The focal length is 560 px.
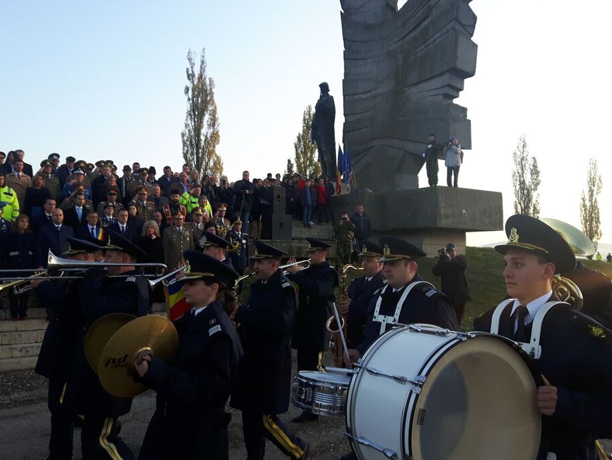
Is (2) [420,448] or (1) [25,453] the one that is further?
(1) [25,453]

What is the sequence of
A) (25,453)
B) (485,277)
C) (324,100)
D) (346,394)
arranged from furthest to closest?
(324,100), (485,277), (25,453), (346,394)

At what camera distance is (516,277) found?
262 cm

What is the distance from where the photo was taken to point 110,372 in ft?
9.89

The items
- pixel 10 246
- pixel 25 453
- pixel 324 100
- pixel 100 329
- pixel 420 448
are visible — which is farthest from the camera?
pixel 324 100

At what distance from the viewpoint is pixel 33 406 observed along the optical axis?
6.90 metres

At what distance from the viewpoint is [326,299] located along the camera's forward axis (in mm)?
6782

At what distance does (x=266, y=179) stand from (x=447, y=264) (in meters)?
8.28

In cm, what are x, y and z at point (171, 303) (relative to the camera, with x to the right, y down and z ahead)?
(-132, 72, 545)

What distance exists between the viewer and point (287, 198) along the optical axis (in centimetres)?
2032

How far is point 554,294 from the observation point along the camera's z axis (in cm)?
261

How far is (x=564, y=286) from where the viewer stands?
122 inches

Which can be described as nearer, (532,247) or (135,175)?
(532,247)

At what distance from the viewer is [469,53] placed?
20881mm

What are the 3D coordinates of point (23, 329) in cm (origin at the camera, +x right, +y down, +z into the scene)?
(-444, 157, 873)

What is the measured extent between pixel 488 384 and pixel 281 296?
2421 millimetres

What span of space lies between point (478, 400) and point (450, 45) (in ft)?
66.0

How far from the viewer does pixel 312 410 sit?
3.13 meters

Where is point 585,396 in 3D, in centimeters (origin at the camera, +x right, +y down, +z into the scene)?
(112, 67, 226)

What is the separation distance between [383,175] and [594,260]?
1641cm

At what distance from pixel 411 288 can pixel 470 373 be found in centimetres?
189

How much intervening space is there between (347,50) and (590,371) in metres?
23.5

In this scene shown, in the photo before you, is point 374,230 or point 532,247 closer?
point 532,247
